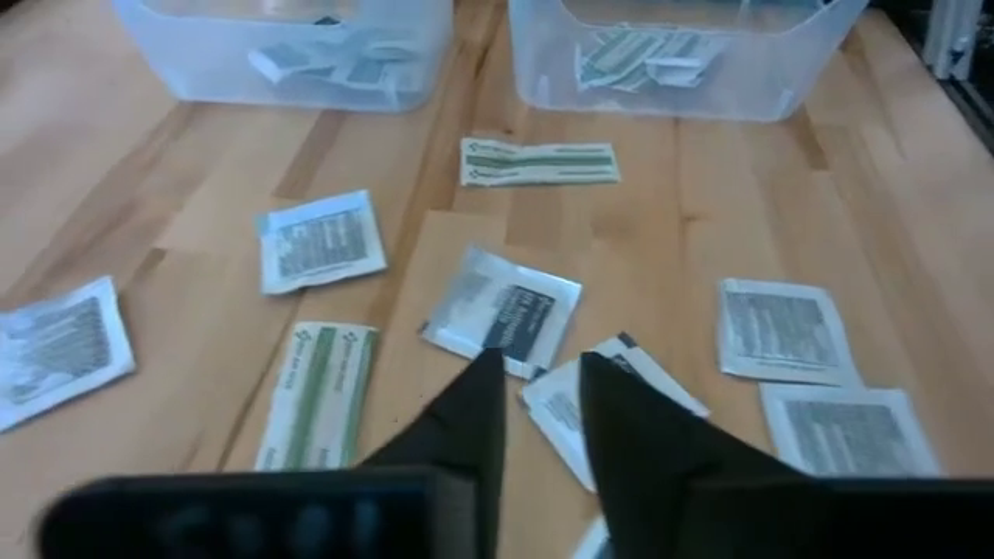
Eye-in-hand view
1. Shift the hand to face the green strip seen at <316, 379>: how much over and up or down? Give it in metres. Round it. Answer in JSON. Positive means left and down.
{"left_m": 0.09, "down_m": 0.05}
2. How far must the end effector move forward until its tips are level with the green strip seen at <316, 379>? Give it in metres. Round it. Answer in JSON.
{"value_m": 0.08}
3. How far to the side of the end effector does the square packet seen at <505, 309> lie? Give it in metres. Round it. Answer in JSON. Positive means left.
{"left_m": 0.01}
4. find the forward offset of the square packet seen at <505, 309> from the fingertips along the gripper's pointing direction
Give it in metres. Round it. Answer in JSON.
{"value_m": 0.11}
